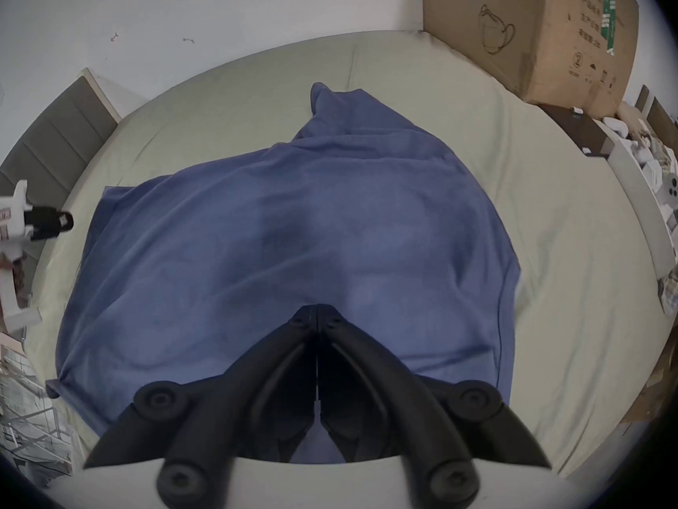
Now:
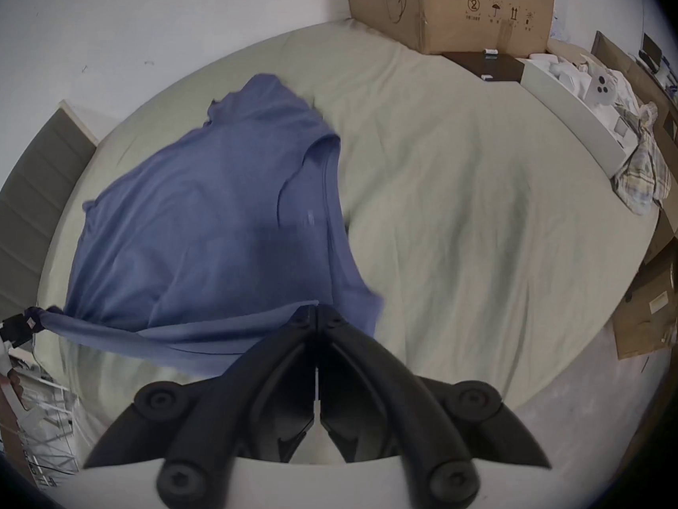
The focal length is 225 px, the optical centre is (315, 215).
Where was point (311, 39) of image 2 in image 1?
[389, 48]
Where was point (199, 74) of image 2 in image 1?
[246, 65]
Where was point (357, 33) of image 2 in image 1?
[441, 53]
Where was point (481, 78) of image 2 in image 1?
[582, 151]
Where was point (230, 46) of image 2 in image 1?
[284, 38]
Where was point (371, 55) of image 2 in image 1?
[474, 89]
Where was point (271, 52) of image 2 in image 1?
[340, 54]
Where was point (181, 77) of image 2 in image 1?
[222, 64]
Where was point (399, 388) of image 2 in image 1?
on the gripper
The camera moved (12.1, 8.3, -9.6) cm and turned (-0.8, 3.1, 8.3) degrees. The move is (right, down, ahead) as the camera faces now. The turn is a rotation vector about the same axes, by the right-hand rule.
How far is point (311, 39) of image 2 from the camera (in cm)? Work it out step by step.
Match in image 1: (389, 48)
Lens distortion: too large to triangulate
Estimated depth ≈ 59.9 cm
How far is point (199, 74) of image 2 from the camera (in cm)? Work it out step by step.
Match in image 1: (246, 65)
Lens distortion: too large to triangulate
Estimated depth ≈ 71.3 cm
